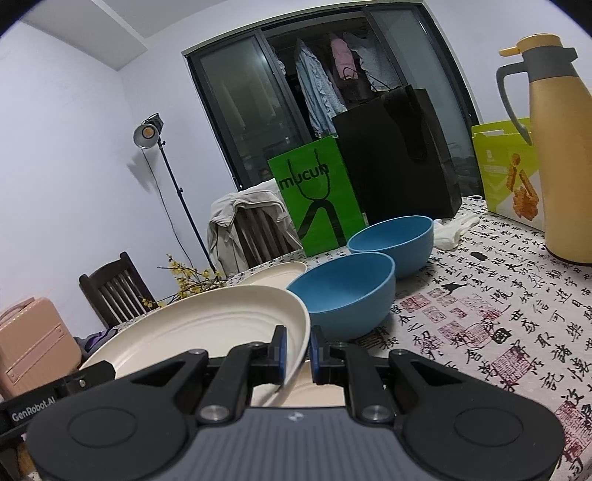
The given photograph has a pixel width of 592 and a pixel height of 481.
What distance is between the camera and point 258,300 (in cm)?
20.8

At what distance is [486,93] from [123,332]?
3164mm

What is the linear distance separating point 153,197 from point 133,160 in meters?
0.345

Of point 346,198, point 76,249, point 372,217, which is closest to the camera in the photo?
point 346,198

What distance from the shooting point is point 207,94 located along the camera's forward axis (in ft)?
6.171

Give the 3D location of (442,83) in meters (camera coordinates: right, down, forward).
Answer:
(1.437, -1.820, 1.988)

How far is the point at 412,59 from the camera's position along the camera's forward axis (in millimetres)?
1907

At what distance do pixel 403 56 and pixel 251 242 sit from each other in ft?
7.516

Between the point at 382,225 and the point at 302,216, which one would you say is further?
the point at 302,216

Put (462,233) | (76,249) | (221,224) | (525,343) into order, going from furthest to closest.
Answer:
(221,224) → (76,249) → (462,233) → (525,343)

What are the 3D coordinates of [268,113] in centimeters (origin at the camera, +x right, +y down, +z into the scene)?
(-24.1, -127.1, 201.5)

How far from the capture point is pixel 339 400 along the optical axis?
0.774 ft

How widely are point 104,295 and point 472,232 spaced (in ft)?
4.443

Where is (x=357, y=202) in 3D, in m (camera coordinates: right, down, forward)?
(0.150, -0.163, 0.666)

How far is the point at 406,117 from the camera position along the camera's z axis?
54.0cm

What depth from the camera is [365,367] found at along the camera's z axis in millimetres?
80

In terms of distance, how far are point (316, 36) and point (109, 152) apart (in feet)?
7.741

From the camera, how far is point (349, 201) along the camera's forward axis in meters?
0.666

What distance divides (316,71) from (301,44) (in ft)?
1.244

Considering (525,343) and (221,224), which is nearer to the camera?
(525,343)

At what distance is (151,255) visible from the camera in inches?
63.71

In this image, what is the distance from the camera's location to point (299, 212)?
703mm

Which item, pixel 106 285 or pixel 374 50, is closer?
pixel 106 285
